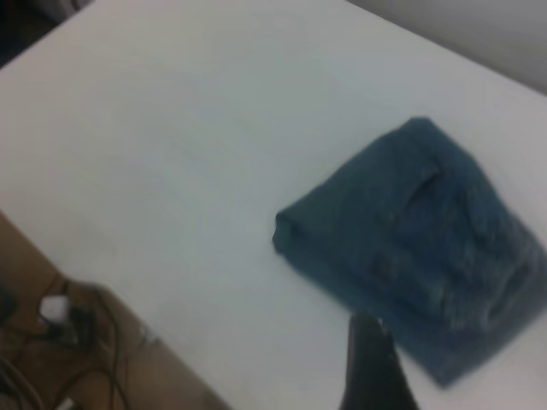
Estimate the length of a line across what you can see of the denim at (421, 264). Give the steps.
Actual size ≈ 27.5 cm
Edges: (344, 164), (491, 355)
Size in the image = √((491 − 344)² + (355 − 164)²) = 241 px
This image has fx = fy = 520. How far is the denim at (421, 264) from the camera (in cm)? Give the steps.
Depth = focal length × actual size ÷ size in the image = 520 × 27.5 ÷ 241 = 59.3 cm
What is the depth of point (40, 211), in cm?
69.1
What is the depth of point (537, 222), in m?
0.620
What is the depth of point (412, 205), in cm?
62.3
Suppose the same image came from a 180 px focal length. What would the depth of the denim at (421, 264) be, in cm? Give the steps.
Depth = focal length × actual size ÷ size in the image = 180 × 27.5 ÷ 241 = 20.5 cm
